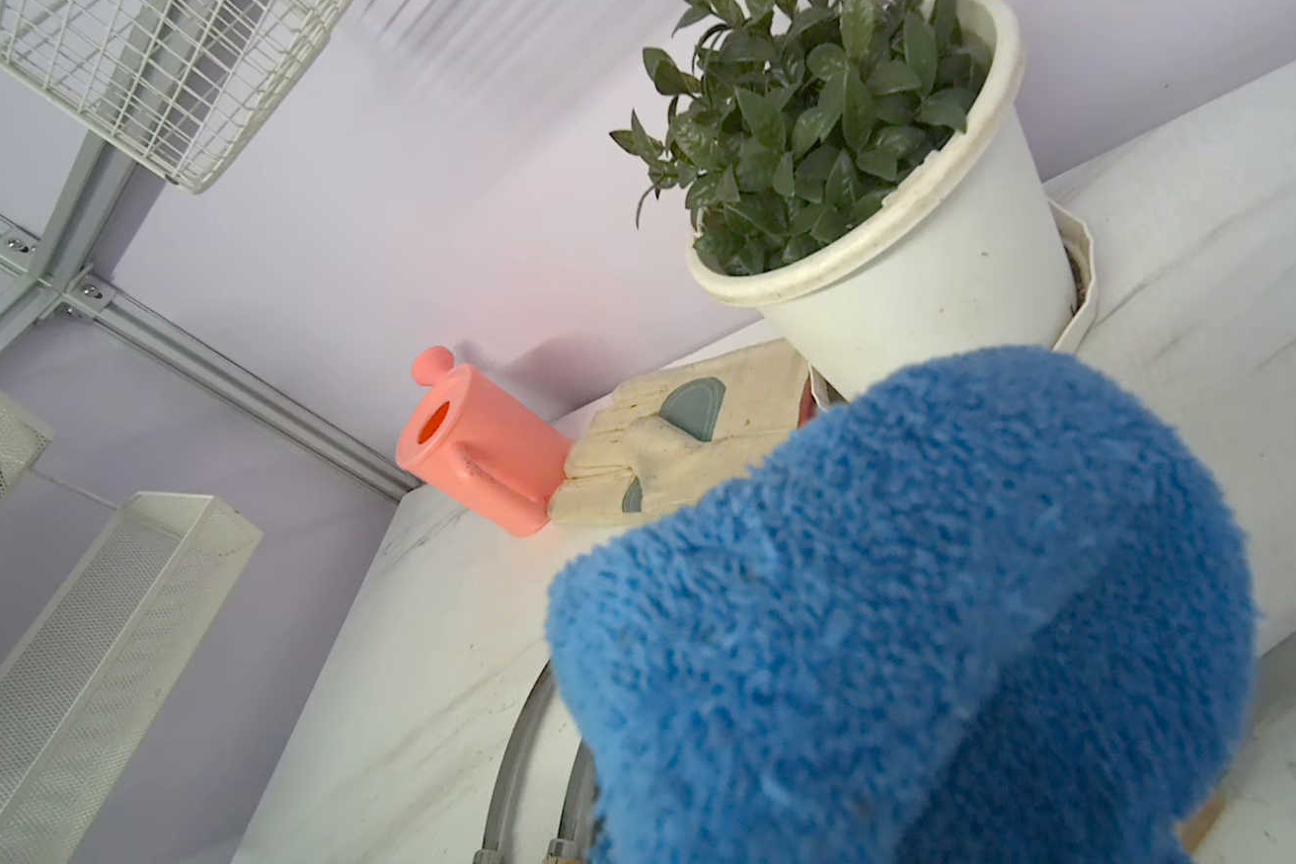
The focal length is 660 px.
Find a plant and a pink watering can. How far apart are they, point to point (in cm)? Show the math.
Plant: pixel (834, 81), depth ≈ 24.7 cm
Pink watering can: pixel (479, 447), depth ≈ 51.4 cm
Offset in the image plane ≈ 26.5 cm
Depth offset = 51.4 - 24.7 = 26.7 cm
Distance = sqrt(offset in the image plane^2 + depth offset^2) = sqrt(26.5^2 + 26.7^2) = 37.6 cm
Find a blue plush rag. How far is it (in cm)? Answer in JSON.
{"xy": [906, 669], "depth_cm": 6.0}
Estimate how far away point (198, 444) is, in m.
0.722
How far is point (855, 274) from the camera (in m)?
0.264
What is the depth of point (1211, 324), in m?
0.292
